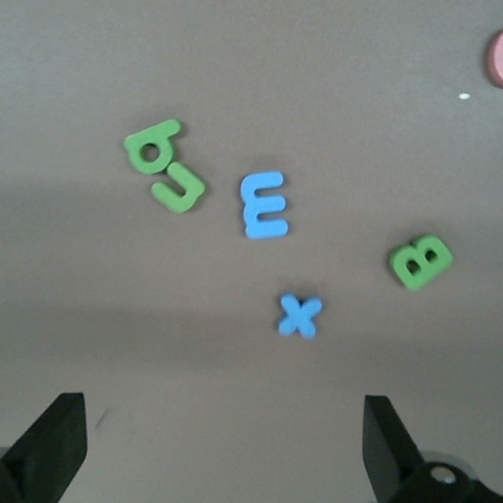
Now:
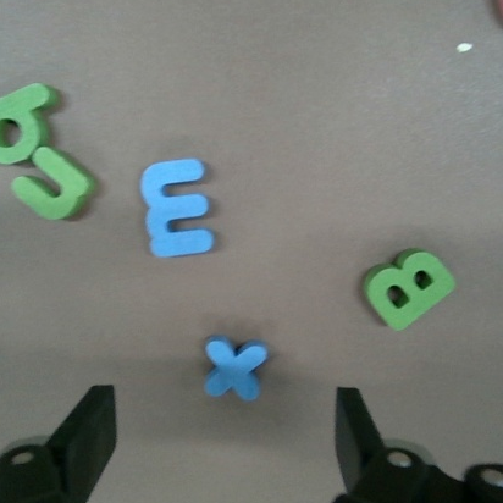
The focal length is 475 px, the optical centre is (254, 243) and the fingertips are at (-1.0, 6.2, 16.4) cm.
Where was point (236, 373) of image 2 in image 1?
[300, 319]
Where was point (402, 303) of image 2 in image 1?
[416, 272]
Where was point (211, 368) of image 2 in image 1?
[283, 315]
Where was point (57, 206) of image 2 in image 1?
[182, 203]
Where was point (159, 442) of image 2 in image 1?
[244, 367]
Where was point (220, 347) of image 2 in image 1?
[290, 301]
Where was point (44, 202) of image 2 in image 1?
[172, 200]
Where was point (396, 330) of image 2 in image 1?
[411, 291]
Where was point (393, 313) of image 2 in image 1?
[410, 278]
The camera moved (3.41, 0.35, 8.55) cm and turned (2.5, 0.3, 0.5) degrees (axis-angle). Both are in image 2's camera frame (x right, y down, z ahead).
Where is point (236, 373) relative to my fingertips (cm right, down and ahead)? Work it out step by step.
Match in image 1: (300, 319)
Lens distortion: small
Without the rotation = (300, 319) rotated by (-2.5, -0.3, -0.5) degrees = (299, 340)
Disparity in x = 299 - 236 = 63 px
Pixels from centre = 299 - 254 = 45 px
Depth = (focal length · move right - pixels from centre · move ahead) / disparity = (475 · 3.41 - 45 · 8.55) / 63 = (1619.75 - 384.75) / 63 = 1235 / 63 = 19.6 cm
Right of the camera = (x - centre x) · depth / focal length = (236 - 254) · 19.6 / 475 = -0.7 cm
Down from the camera = (y - centre y) · depth / focal length = (373 - 243) · 19.6 / 475 = 5.4 cm
Offset = (right, down, depth) - fingertips = (-0.7, 5.4, 19.6) - (-1.0, 6.2, 16.4) = (0.3, -0.8, 3.2) cm
Would closing now pinch that exact spot? no
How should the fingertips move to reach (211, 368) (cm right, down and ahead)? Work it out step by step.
Match in image 1: (283, 315)
Lens distortion: small
Without the rotation = (283, 315) rotated by (-2.5, -0.3, -0.5) degrees = (281, 336)
Disparity in x = 281 - 211 = 70 px
Pixels from centre = 281 - 254 = 27 px
Depth = (focal length · move right - pixels from centre · move ahead) / disparity = (475 · 3.41 - 27 · 8.55) / 70 = (1619.75 - 230.85) / 70 = 1388.9 / 70 = 19.8 cm
Right of the camera = (x - centre x) · depth / focal length = (211 - 254) · 19.8 / 475 = -1.8 cm
Down from the camera = (y - centre y) · depth / focal length = (368 - 243) · 19.8 / 475 = 5.2 cm
Offset = (right, down, depth) - fingertips = (-1.8, 5.2, 19.8) - (-1.0, 6.2, 16.4) = (-0.8, -1.0, 3.4) cm
Would closing now pinch that exact spot? no
